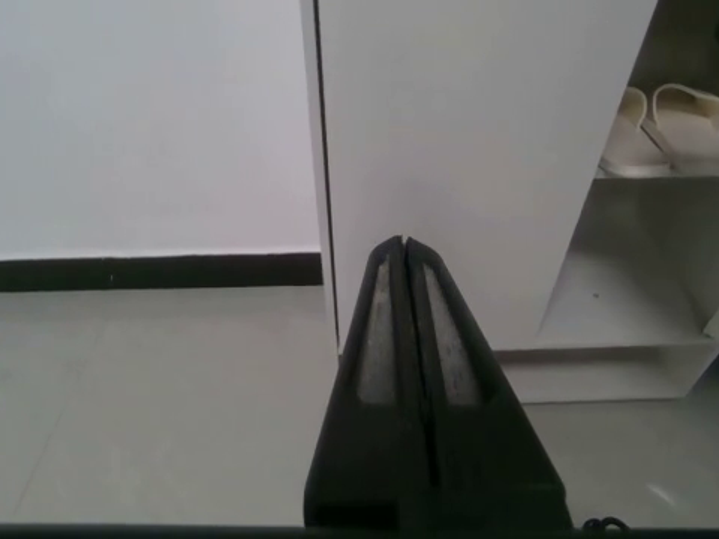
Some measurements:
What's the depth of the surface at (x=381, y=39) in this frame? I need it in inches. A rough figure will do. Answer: 14
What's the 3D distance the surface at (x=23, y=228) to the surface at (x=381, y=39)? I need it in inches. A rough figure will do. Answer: 27
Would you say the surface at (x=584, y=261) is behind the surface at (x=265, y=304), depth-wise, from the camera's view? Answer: no
